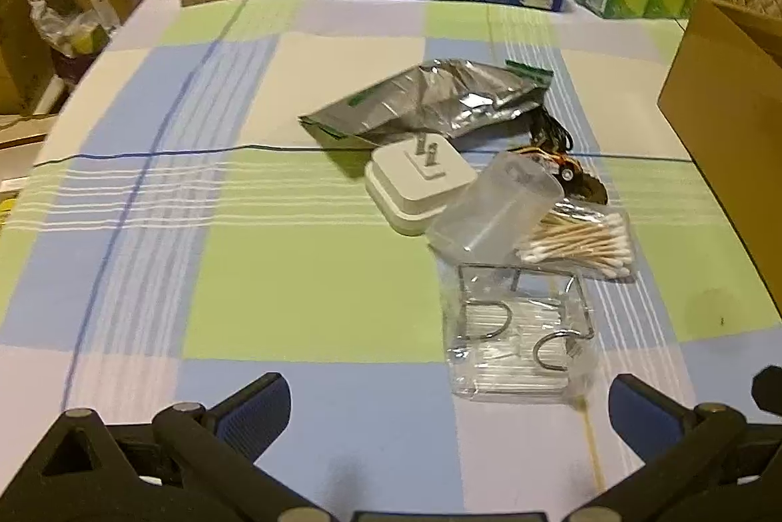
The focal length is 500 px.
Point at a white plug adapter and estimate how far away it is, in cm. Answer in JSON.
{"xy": [413, 177], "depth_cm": 31.2}
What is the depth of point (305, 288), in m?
0.282
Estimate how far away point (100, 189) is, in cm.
30.5
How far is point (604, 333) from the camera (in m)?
0.288
